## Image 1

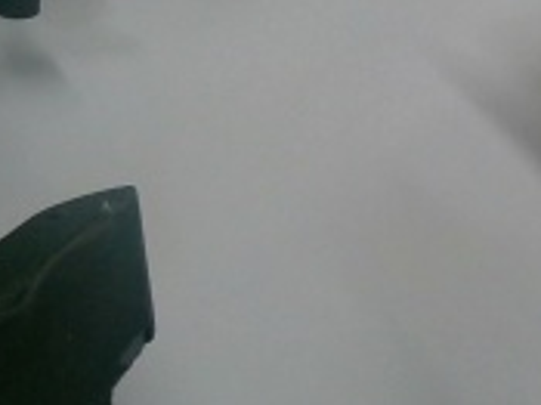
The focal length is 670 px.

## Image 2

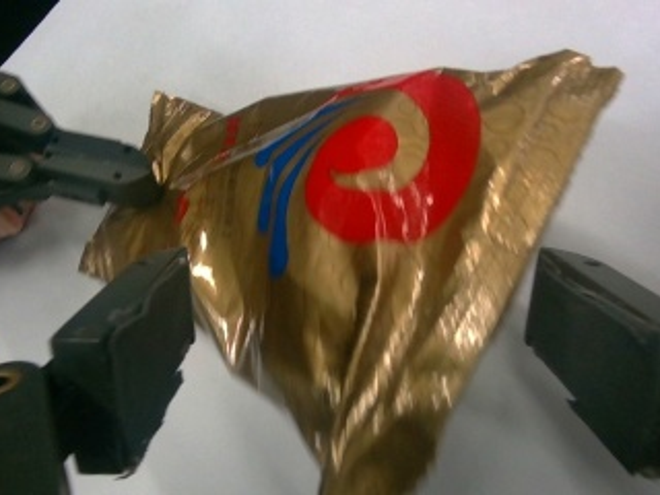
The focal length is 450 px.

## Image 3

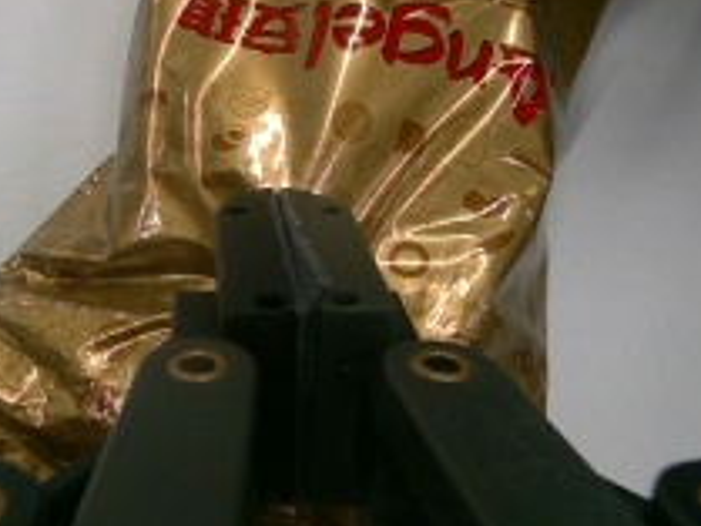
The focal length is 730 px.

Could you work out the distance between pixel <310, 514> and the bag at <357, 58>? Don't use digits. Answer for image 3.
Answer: three inches
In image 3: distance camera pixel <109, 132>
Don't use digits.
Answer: six inches
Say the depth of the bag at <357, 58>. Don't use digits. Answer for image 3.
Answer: five inches
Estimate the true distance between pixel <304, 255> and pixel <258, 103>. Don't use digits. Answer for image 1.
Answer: three inches
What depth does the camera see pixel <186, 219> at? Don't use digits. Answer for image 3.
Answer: four inches
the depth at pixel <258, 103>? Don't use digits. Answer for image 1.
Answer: eleven inches
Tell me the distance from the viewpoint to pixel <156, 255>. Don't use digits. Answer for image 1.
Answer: ten inches
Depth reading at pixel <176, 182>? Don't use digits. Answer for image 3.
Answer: four inches
